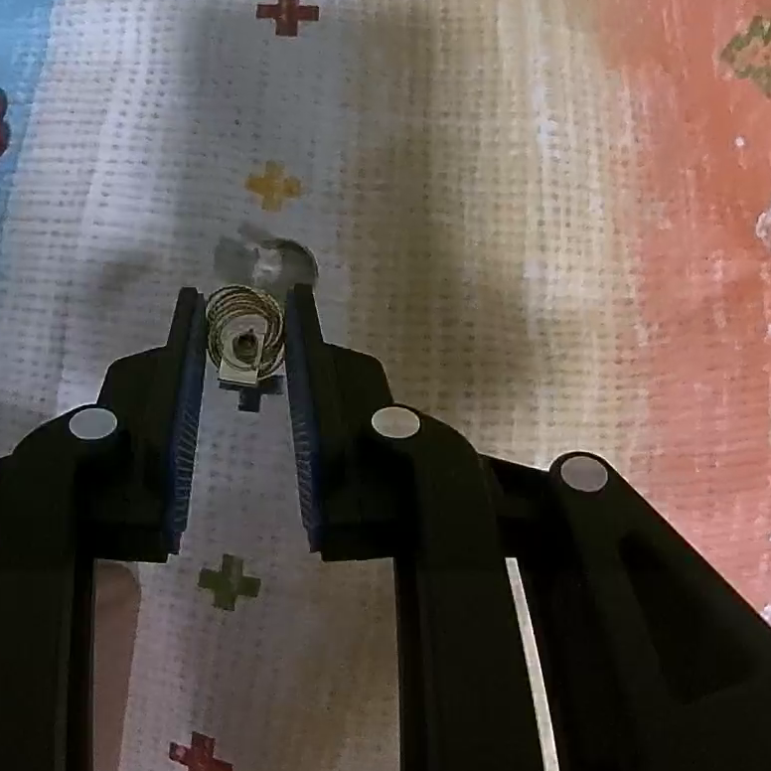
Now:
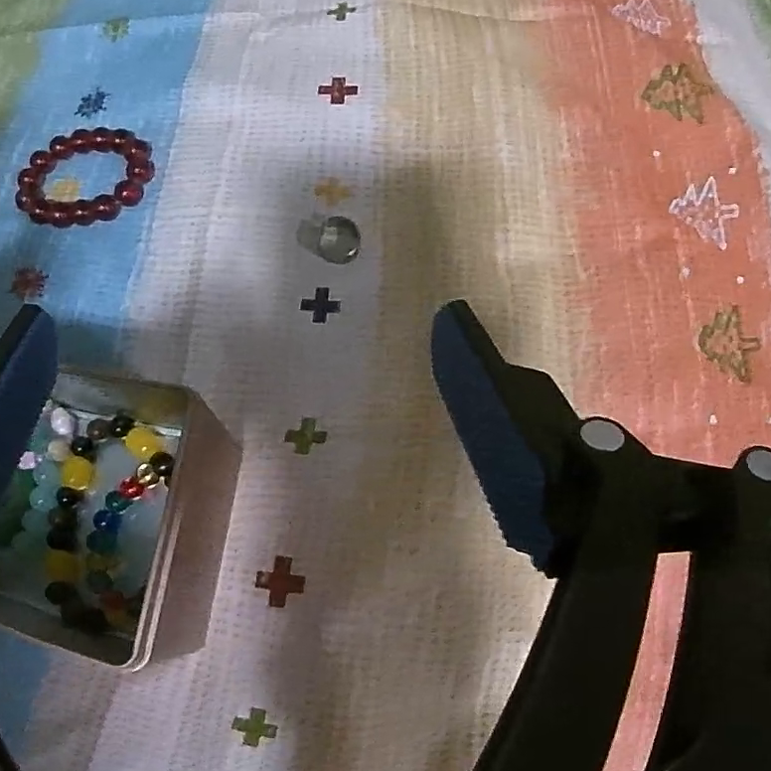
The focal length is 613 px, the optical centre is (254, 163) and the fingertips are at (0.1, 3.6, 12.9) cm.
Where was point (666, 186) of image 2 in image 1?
[750, 192]
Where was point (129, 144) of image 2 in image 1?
out of view
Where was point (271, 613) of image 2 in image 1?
out of view
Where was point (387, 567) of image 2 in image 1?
[340, 766]
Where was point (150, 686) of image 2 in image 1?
out of view
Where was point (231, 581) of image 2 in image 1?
[137, 757]
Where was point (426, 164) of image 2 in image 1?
[423, 145]
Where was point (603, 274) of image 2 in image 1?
[669, 335]
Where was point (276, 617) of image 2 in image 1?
out of view
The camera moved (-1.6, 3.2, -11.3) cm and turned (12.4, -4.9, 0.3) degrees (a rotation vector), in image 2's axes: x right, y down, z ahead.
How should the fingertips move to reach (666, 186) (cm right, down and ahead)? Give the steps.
Match in image 1: (750, 192)
Lens distortion: too large to triangulate
Estimated depth ≈ 25.1 cm
Right of the camera ≈ 20.2 cm
Down from the camera ≈ 1.1 cm
From the fingertips = (right, down, depth) - fingertips = (20.2, 1.1, 25.1) - (0.1, 3.6, 12.9) = (20.1, -2.5, 12.2) cm
If I closed now, would that point be between the fingertips? no
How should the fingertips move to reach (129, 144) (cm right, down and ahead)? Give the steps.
Match in image 1: out of view, so can't triangulate
Estimated depth ≈ 32.4 cm
Right of the camera = (x - centre x) * depth / focal length = (129 - 254) * 32.4 / 613 = -6.6 cm
Down from the camera = (y - centre y) * depth / focal length = (144 - 163) * 32.4 / 613 = -1.0 cm
From the fingertips = (right, down, depth) - fingertips = (-6.6, -1.0, 32.4) - (0.1, 3.6, 12.9) = (-6.7, -4.6, 19.5) cm
If I closed now, would that point be between the fingertips? no
